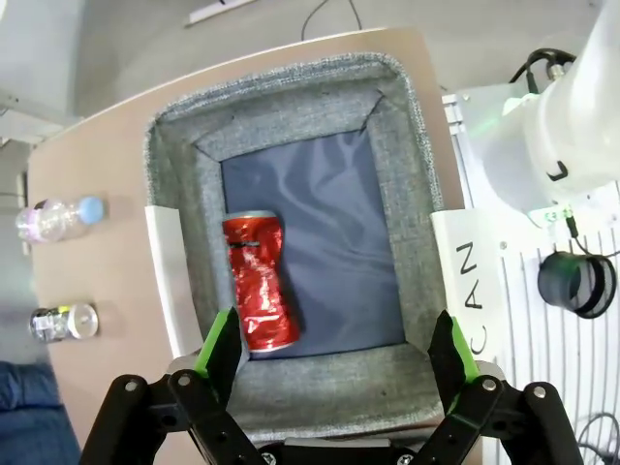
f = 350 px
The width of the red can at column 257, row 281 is 4.3cm.
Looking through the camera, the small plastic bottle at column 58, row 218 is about 37.0cm away.
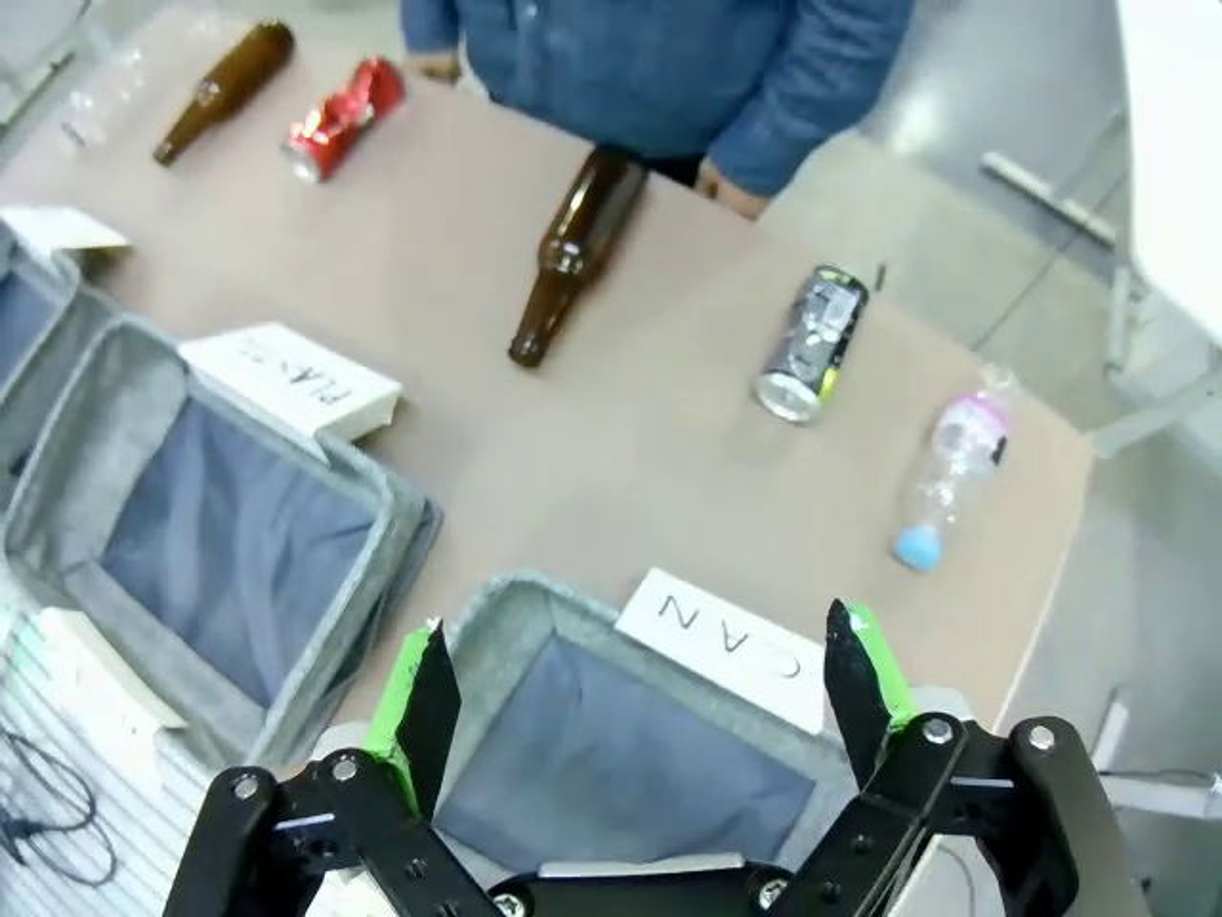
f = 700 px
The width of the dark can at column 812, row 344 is 4.8cm.
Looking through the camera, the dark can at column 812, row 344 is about 47.5cm away.
